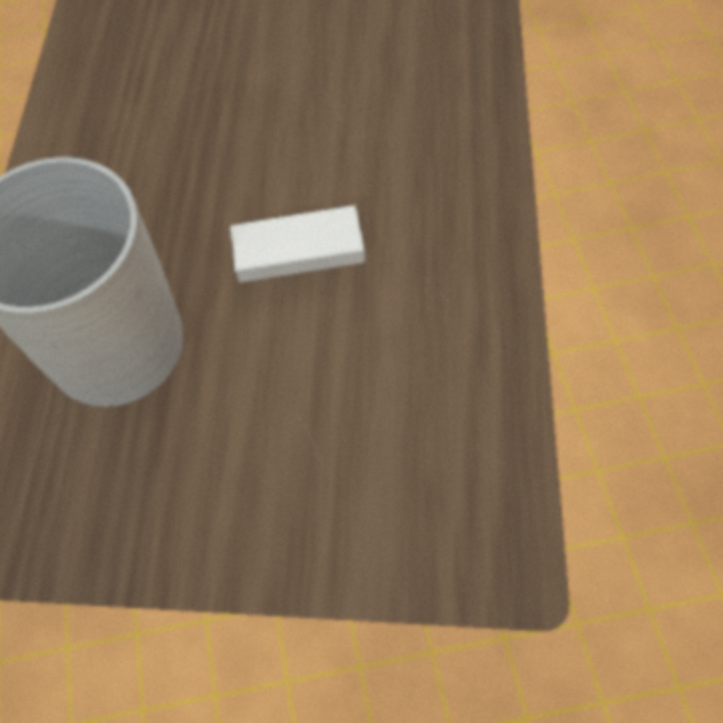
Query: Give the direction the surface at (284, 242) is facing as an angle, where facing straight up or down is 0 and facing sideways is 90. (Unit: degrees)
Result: 0
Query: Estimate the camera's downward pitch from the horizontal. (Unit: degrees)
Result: 63
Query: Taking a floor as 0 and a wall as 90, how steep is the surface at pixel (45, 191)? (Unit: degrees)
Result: 90
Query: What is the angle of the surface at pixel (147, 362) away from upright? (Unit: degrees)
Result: 2
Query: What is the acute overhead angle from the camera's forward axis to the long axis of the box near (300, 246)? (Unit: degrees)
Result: 82
